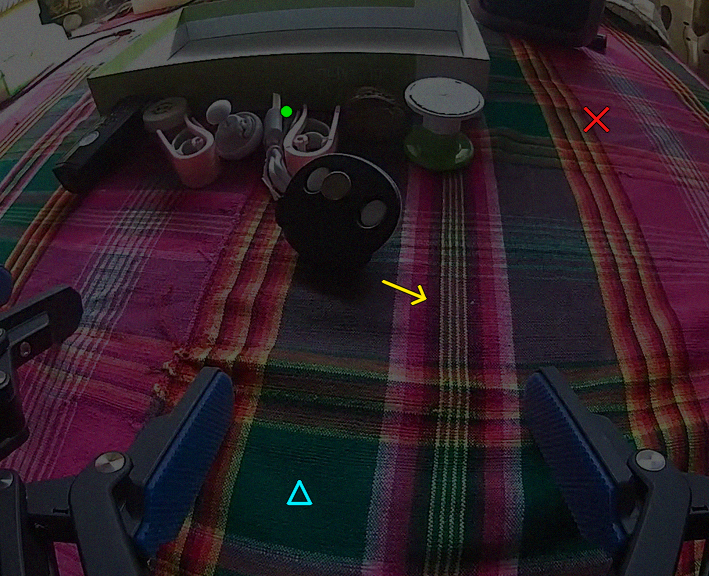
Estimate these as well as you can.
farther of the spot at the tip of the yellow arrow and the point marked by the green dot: point marked by the green dot
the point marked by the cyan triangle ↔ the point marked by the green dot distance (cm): 19.3
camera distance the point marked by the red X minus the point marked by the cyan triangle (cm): 11.0
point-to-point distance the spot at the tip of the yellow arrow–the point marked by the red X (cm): 17.6
